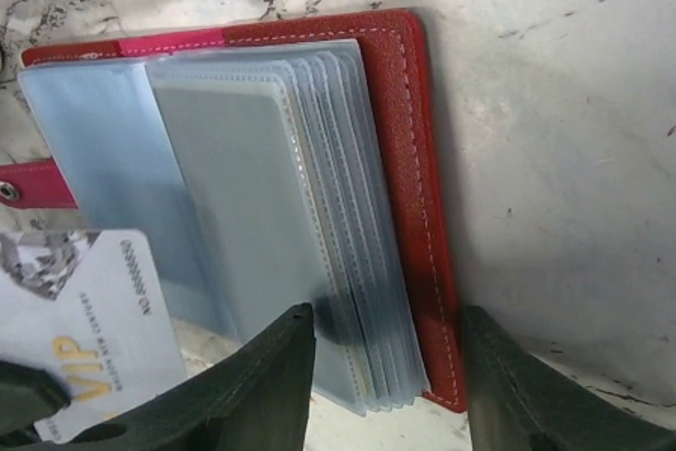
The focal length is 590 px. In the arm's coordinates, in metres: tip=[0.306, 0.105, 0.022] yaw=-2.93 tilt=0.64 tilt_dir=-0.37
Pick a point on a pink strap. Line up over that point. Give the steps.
Pink strap: at (35, 184)
Where the gripper would land: (387, 318)
Error right in the picture ≈ -0.172 m
Error up in the picture ≈ -0.005 m (measured parallel to the ground, though from here the point appears above the landing spot)
Picture right, in the arm's axes = (cos(yaw), sin(yaw)) = (cos(-2.93), sin(-2.93)) = (-0.978, -0.210)
Picture up, in the arm's axes = (-sin(yaw), cos(yaw)) = (0.210, -0.978)
Move = error right × picture right + error up × picture up = -0.172 × (-0.978, -0.210) + (-0.005) × (0.210, -0.978) = (0.167, 0.041) m
New position = tip + move = (0.306, 0.105) + (0.167, 0.041) = (0.473, 0.146) m
Distance to move = √(0.167² + 0.041²) = 0.172 m
Lined up before moving (within 0.02 m)? 0.172 ≥ 0.02, so no
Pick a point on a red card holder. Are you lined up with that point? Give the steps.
Red card holder: at (391, 36)
Where the gripper would land: (387, 318)
Error right in the picture ≈ 0.000 m
Error up in the picture ≈ 0.067 m
Picture right, in the arm's axes = (cos(yaw), sin(yaw)) = (cos(-2.93), sin(-2.93)) = (-0.978, -0.210)
Picture up, in the arm's axes = (-sin(yaw), cos(yaw)) = (0.210, -0.978)
Move = error right × picture right + error up × picture up = 0.000 × (-0.978, -0.210) + 0.067 × (0.210, -0.978) = (0.014, -0.066) m
New position = tip + move = (0.306, 0.105) + (0.014, -0.066) = (0.320, 0.039) m
Distance to move = √(0.014² + (-0.066)²) = 0.067 m
Lined up (within 0.02 m)? 0.067 ≥ 0.02, so no
